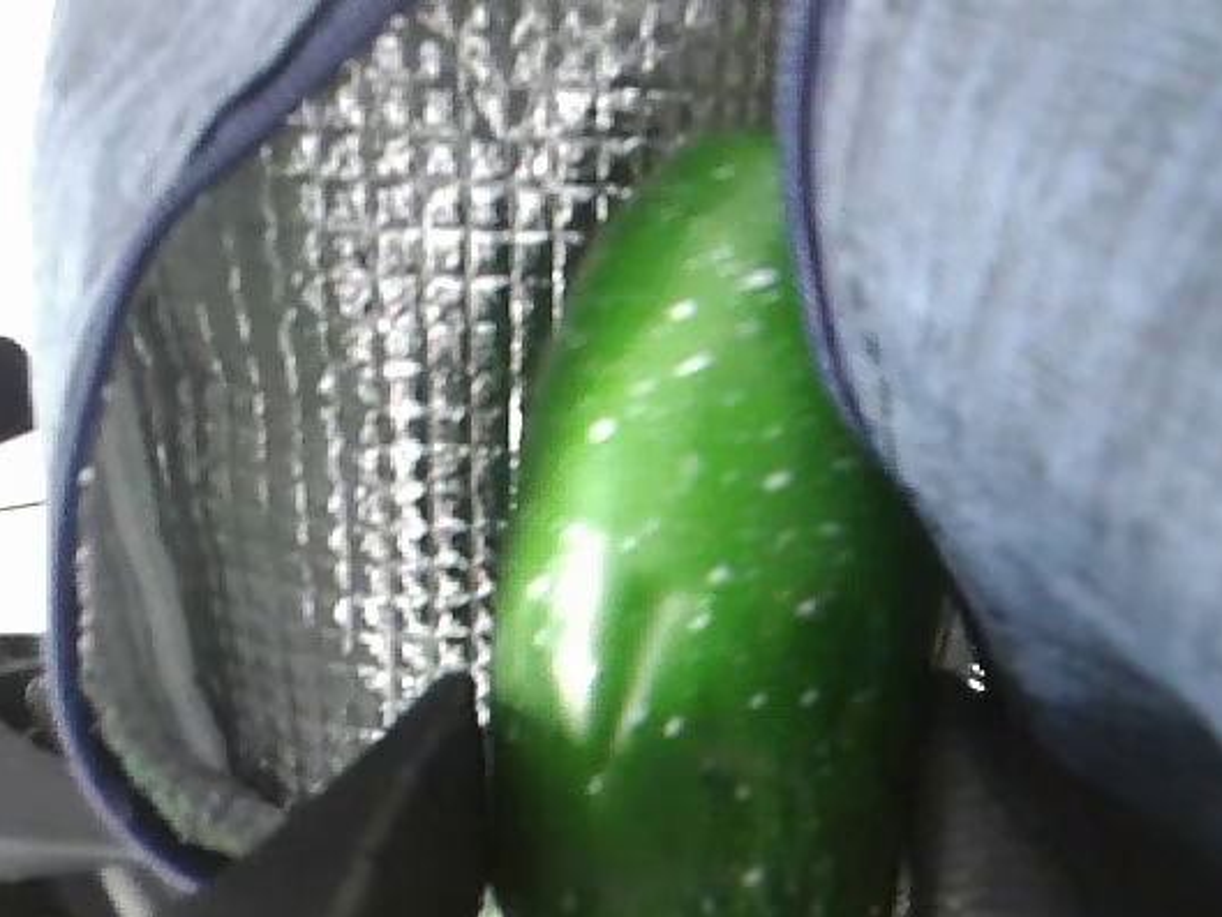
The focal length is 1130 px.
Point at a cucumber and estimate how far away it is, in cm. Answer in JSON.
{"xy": [708, 671], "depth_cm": 9.4}
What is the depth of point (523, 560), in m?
0.102
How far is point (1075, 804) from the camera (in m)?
0.090
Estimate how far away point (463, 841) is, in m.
0.108
